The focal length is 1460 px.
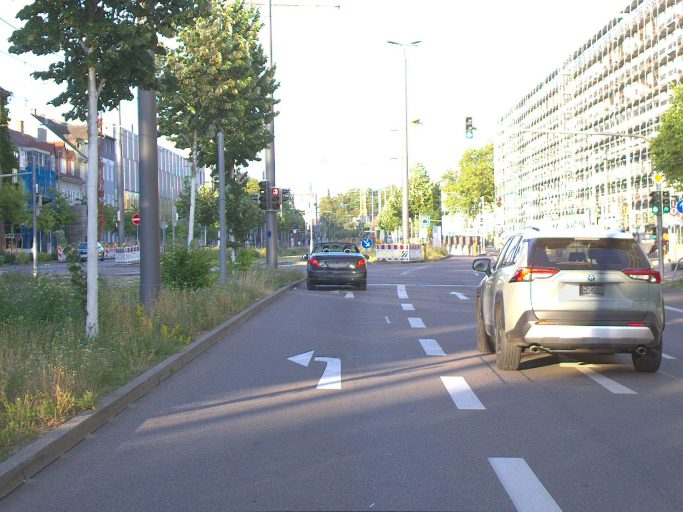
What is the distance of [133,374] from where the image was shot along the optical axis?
565 inches

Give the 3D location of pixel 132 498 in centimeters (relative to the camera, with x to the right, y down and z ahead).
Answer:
(-122, 142, 859)

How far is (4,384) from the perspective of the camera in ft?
40.0

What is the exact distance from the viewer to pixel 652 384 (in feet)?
51.6

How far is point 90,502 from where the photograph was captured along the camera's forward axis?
835 cm

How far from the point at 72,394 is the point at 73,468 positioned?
6.28ft

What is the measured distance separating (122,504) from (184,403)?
4.90 metres

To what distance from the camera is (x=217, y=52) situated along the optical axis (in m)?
27.7

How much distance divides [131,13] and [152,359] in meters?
5.08

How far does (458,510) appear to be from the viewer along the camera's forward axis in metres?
8.31

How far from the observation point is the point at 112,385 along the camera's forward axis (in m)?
13.3

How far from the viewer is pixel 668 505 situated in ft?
28.5

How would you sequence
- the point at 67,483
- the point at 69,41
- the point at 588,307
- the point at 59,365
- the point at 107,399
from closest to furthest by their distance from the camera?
the point at 67,483 < the point at 107,399 < the point at 59,365 < the point at 588,307 < the point at 69,41

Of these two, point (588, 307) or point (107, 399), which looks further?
point (588, 307)

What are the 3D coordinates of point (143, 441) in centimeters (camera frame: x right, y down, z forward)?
(-148, 137, 1089)

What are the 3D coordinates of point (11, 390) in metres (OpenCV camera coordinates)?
(-2.66, 1.08, 11.83)

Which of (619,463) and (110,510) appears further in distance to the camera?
(619,463)

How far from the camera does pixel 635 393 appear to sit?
48.7 ft

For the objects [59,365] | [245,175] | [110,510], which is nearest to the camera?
[110,510]

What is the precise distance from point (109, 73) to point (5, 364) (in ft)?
18.2

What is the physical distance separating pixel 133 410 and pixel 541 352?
5.09 m

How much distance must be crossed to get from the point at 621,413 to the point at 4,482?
21.1 feet

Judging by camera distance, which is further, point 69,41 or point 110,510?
point 69,41
